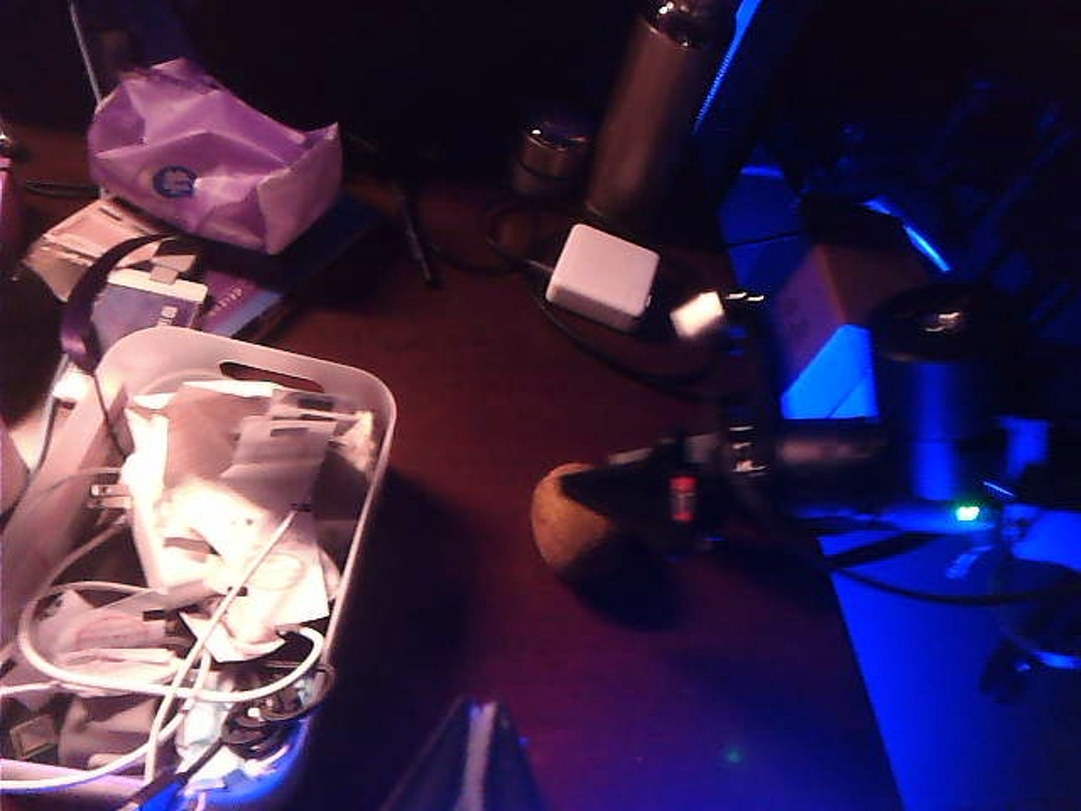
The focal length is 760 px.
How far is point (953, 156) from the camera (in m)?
1.743
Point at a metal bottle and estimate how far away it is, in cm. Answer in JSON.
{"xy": [651, 102], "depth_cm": 59.4}
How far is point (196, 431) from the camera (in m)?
0.375
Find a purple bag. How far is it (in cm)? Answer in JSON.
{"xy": [211, 161], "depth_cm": 50.7}
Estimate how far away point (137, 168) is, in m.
0.506
